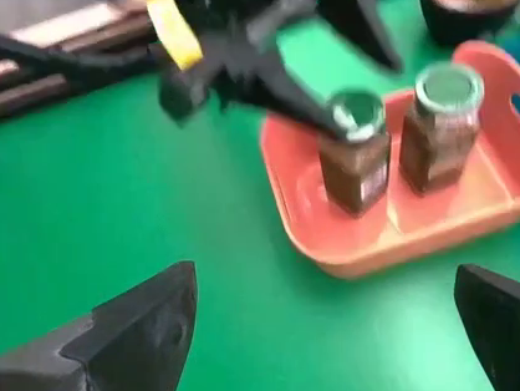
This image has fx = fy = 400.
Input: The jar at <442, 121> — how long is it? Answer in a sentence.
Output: Measured end to end, the jar at <442, 121> is approximately 0.10 m.
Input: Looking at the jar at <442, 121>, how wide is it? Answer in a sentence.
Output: From the image, the width of the jar at <442, 121> is estimated at 0.05 m.
